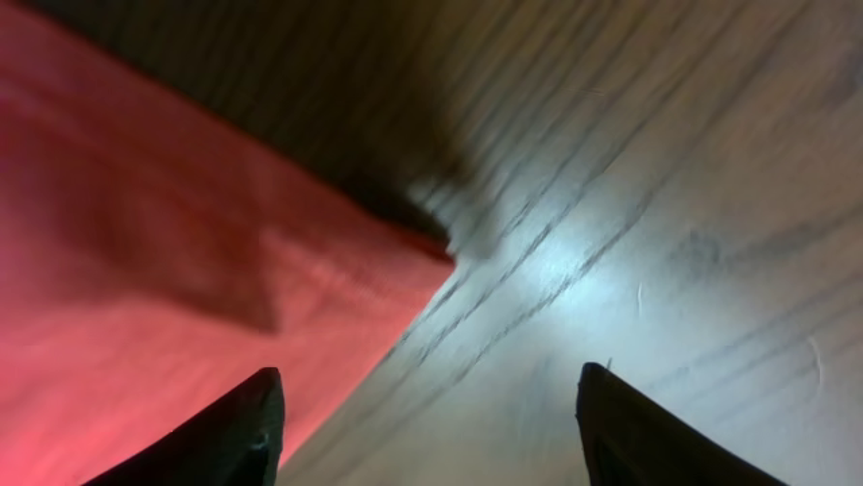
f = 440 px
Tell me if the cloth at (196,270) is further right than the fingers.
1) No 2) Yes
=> 1
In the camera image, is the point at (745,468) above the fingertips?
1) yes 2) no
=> 2
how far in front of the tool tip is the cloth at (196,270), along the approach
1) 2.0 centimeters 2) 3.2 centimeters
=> 1
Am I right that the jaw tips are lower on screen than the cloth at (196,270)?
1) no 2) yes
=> 2
